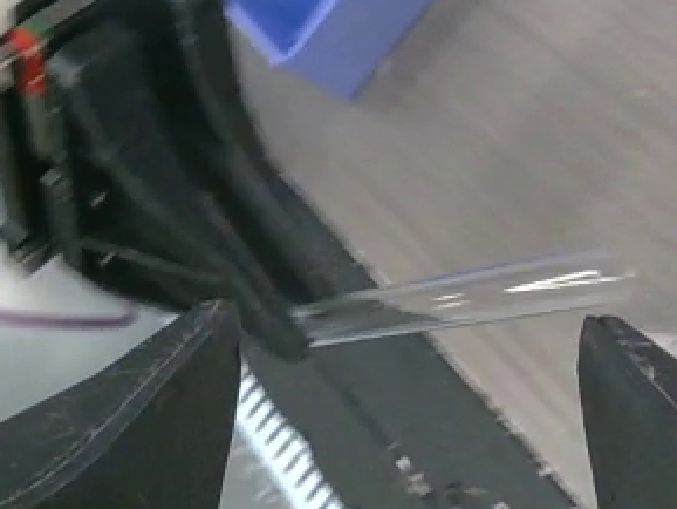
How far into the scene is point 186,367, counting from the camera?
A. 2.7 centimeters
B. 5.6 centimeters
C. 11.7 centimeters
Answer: C
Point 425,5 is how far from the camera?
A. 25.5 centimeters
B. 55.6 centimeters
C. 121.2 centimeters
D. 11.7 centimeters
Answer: B
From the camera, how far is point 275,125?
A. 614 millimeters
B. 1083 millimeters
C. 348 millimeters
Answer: A
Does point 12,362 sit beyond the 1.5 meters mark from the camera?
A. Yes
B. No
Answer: B
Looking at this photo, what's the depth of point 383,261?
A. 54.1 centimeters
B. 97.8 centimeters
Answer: A
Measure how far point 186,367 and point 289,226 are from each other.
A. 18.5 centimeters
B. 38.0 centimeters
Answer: A
